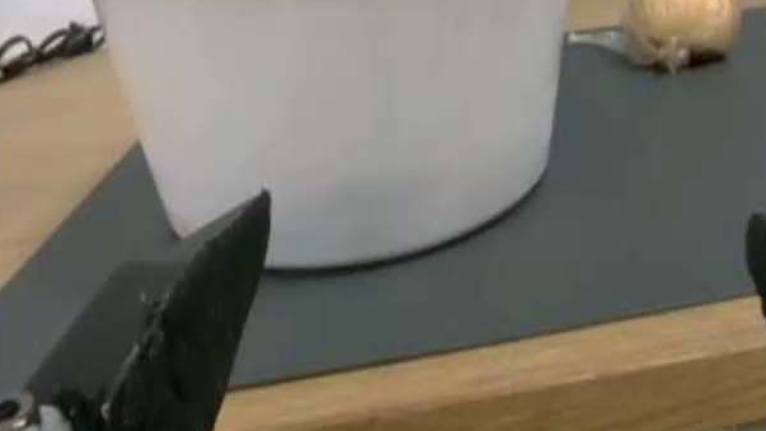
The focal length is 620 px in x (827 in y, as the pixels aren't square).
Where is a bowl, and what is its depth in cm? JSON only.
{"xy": [346, 76], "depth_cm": 20.8}
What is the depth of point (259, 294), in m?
0.24
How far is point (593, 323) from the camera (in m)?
0.21
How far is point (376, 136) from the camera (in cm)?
21.9
